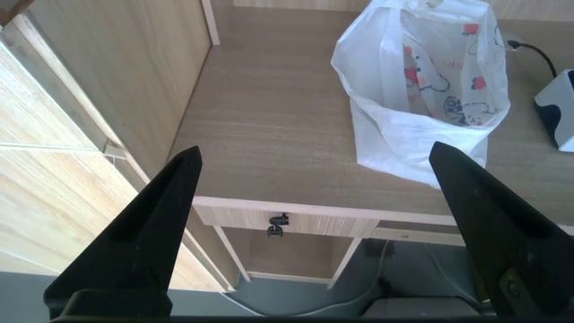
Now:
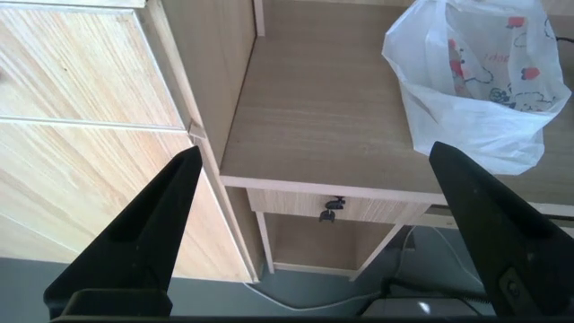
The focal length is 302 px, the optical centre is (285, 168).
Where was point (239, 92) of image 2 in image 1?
[187, 104]
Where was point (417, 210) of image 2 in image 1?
[368, 225]
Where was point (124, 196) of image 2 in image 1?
[65, 213]
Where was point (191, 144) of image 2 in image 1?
[110, 164]
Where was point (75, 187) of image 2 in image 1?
[13, 205]
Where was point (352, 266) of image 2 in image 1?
[328, 274]
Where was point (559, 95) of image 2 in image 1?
[501, 107]
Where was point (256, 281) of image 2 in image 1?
[232, 290]
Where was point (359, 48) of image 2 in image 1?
[315, 56]
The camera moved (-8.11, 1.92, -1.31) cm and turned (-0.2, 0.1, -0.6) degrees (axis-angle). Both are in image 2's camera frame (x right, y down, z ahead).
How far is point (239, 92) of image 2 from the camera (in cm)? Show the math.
Match in image 1: (187, 104)
Lens distortion: small
Corrected for the turn = (187, 104) rotated by (0.2, -0.1, 0.6) degrees = (187, 102)
Shift in x = 187 − 239 = -52 px
Pixels from centre = 187 − 285 = -98 px
Depth = (focal length × move right − pixels from centre × move ahead) ÷ shift = (302 × (-8.11) − (-98) × (-1.31)) ÷ (-52) = (-2449.22 − 128.38) ÷ (-52) = -2577.6 ÷ (-52) = 49.6 cm
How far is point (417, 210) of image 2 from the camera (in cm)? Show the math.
Match in image 1: (368, 225)
Lens distortion: small
Corrected for the turn = (368, 225) rotated by (0.2, -0.1, 0.6) degrees = (367, 225)
Shift in x = 367 − 417 = -50 px
Pixels from centre = 367 − 285 = 82 px
Depth = (focal length × move right − pixels from centre × move ahead) ÷ shift = (302 × (-8.11) − 82 × (-1.31)) ÷ (-50) = (-2449.22 − (-107.42)) ÷ (-50) = -2341.8 ÷ (-50) = 46.8 cm
